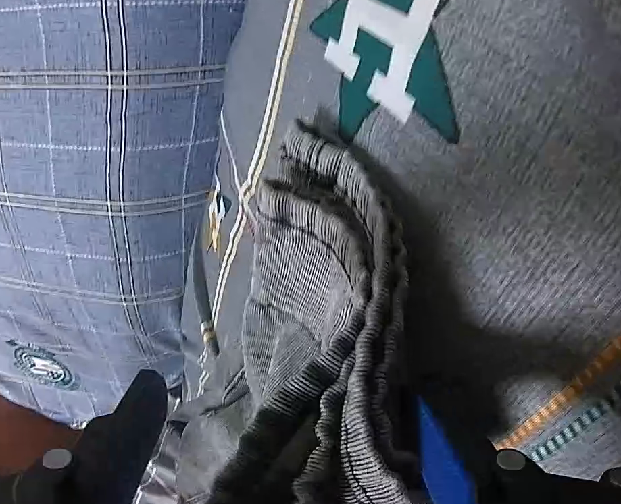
(1) Camera-to-pixel (544, 124) range? Measure in metres. Return JSON.
Solution: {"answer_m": 0.095}
(2) How far is pixel (438, 63) from me, looking through this camera? Measure in metres. Return JSON.
Solution: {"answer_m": 0.122}
(3) What's the difference between how far pixel (419, 18) is and how far pixel (485, 450) is from the camera? Measure in metres. Return JSON.
Solution: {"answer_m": 0.043}
